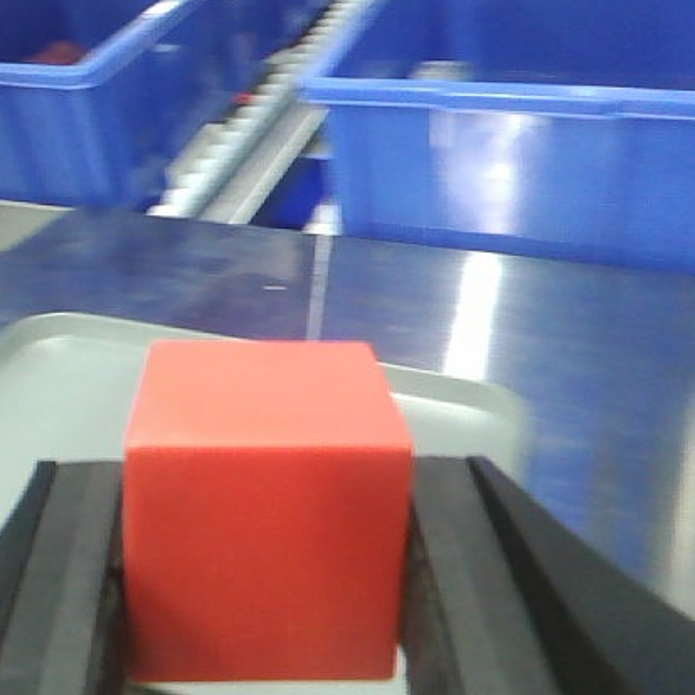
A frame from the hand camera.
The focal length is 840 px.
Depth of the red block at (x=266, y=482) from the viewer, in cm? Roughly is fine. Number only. 10
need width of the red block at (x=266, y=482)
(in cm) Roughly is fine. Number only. 3
